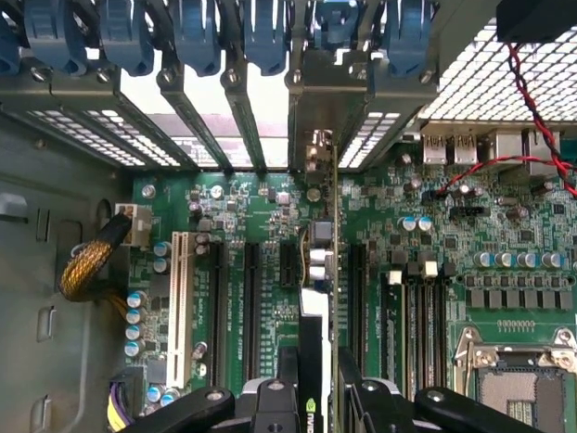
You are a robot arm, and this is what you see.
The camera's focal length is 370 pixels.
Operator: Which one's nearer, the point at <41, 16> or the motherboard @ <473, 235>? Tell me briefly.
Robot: Looks like the point at <41, 16>.
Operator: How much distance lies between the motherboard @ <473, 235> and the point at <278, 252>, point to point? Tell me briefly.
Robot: approx 4.6 in
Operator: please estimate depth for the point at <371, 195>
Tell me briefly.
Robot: It's roughly 8.8 in from the lens.
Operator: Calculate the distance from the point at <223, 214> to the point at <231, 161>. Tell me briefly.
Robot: Estimated: 1.3 in.
